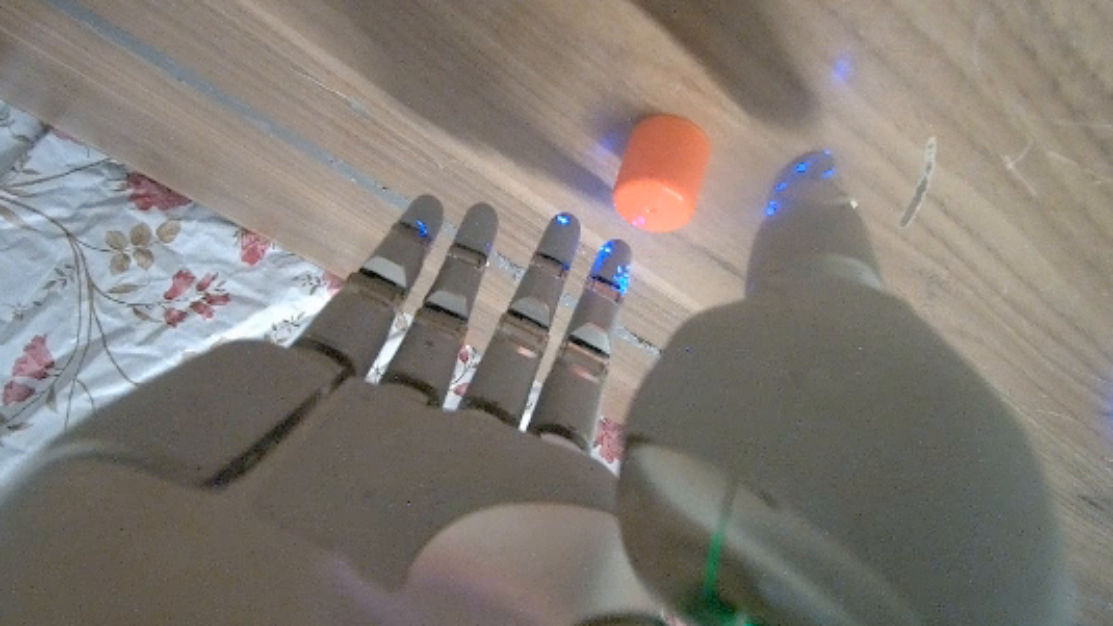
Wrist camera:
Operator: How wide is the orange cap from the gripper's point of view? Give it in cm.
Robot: Approximately 2.6 centimeters.
